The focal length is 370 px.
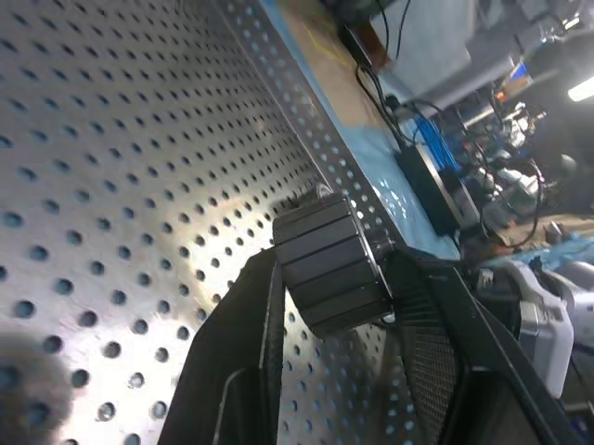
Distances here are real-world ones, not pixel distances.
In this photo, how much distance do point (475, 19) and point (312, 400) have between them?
0.934 metres

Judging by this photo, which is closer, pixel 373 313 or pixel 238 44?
pixel 373 313

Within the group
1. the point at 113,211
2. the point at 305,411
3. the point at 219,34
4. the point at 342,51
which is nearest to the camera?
the point at 113,211

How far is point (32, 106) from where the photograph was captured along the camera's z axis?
151 mm

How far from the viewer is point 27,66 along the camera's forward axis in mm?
158

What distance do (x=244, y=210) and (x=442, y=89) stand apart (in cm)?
70.5

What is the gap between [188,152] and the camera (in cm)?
22.2

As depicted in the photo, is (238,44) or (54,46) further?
(238,44)

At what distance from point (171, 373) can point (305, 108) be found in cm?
28.9

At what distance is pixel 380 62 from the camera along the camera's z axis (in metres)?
0.919

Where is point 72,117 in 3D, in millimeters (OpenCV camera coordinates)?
(-103, -50, 165)

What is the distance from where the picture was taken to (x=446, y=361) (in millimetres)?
60

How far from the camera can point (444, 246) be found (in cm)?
70.2

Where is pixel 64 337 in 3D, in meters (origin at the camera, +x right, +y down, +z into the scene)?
(-0.079, 0.039, 0.122)

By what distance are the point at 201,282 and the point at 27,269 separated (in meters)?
0.077

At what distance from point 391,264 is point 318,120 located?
300 mm

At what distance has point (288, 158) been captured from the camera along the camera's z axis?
1.091 ft

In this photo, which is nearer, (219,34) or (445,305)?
(445,305)

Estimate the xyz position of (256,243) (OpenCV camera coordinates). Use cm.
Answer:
(-2.6, 1.2, 23.8)

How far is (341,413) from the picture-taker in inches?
8.81

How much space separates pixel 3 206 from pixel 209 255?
9.4 cm

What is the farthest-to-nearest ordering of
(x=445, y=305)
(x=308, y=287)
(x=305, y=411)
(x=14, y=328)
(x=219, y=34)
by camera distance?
(x=219, y=34), (x=305, y=411), (x=14, y=328), (x=308, y=287), (x=445, y=305)

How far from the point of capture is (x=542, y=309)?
0.734 feet
